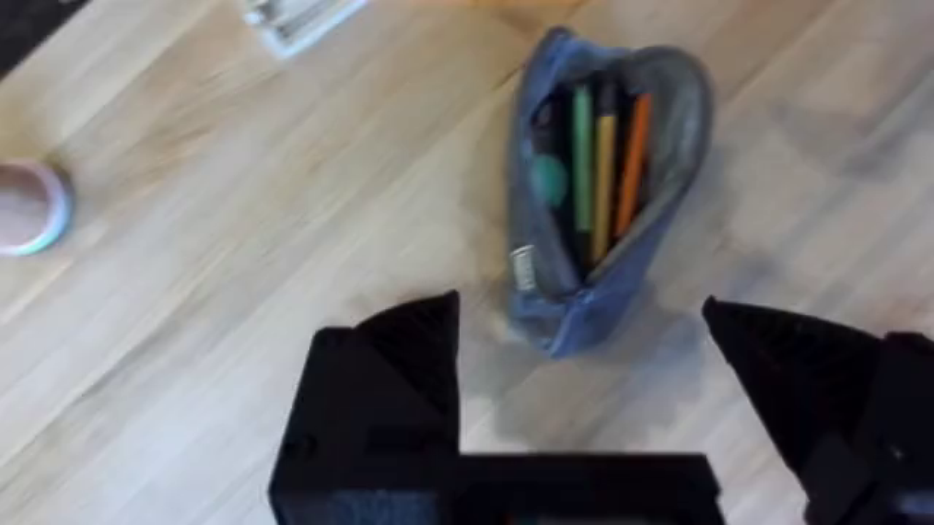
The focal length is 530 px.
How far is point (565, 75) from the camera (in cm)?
39.2
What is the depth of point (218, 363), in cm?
42.6
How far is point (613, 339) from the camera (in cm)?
40.0
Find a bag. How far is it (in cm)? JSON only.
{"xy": [565, 305], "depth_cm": 33.1}
